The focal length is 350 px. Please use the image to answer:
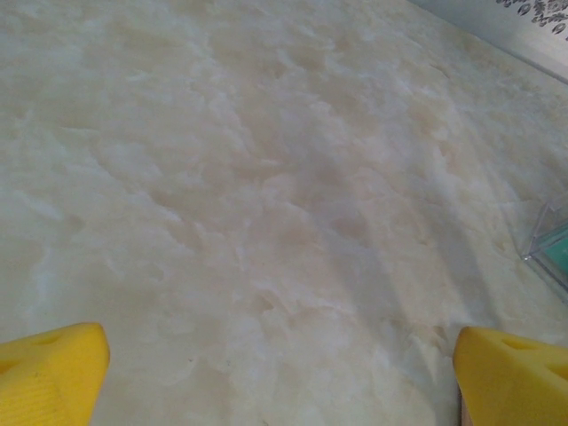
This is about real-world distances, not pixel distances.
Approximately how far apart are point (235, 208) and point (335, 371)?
123mm

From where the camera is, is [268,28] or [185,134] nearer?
[185,134]

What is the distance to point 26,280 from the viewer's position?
0.182 metres

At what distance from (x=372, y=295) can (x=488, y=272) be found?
12.1cm

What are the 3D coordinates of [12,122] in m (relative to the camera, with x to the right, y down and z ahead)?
(-0.166, -0.059, 0.216)

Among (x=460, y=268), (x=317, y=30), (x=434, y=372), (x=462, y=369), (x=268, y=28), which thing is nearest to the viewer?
(x=462, y=369)

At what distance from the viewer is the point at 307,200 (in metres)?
0.264

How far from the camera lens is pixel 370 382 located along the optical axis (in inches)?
8.60

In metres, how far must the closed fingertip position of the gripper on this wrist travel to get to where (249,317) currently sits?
0.122

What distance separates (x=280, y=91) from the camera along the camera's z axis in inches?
11.99

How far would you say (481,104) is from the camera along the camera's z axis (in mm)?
403

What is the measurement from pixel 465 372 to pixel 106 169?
21.9 centimetres

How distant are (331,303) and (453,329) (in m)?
0.099

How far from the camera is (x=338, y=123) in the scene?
0.311 m

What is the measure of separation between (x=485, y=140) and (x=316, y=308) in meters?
0.285

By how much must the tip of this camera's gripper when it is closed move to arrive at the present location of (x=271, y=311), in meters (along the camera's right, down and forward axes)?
(-0.005, 0.026, 0.124)

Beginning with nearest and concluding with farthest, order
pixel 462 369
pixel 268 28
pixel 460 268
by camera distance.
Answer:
pixel 462 369
pixel 460 268
pixel 268 28

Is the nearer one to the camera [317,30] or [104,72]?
[104,72]

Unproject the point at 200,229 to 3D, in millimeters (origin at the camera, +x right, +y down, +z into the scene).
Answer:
(-50, 9, 226)

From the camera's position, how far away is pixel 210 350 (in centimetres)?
19.7

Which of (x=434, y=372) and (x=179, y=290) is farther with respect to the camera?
(x=434, y=372)

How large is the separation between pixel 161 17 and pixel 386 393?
33.8 centimetres

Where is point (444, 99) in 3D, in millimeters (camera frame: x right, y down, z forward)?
(183, -128, 382)

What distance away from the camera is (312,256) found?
0.244 meters

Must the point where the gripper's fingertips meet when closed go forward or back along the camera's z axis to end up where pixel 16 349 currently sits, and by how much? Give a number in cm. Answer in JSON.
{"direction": "back", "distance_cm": 1.9}

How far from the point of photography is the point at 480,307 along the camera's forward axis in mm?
273

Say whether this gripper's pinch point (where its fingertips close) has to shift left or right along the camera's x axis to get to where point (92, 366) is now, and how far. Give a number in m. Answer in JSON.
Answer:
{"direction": "left", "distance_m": 0.048}
